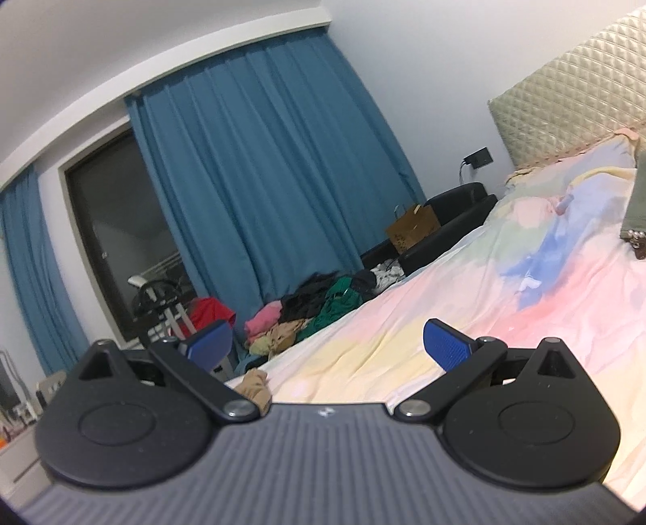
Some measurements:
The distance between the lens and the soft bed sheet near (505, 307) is 0.46 metres.
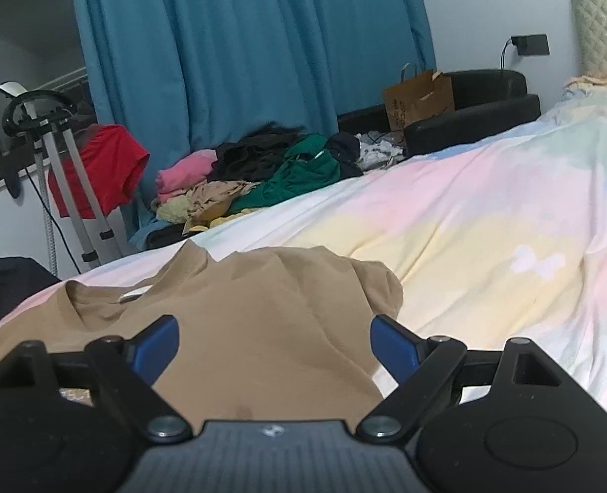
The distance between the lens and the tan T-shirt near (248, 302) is 0.31 metres.
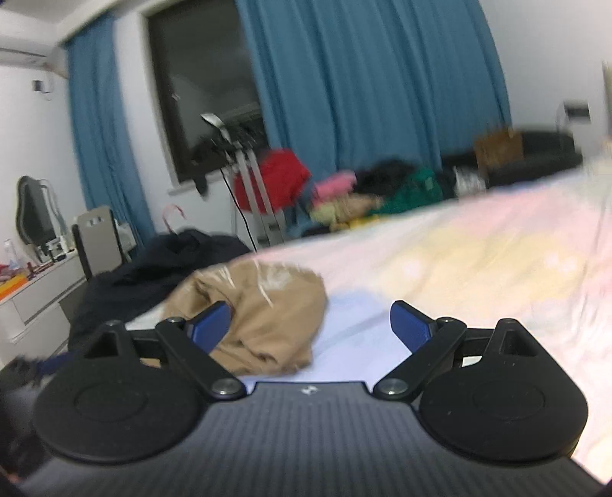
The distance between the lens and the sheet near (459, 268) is 0.44 metres.
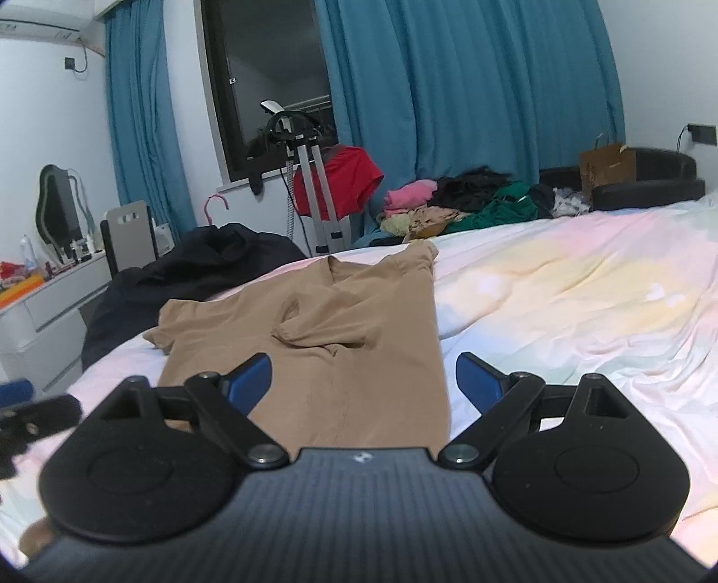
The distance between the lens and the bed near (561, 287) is 0.42 metres.
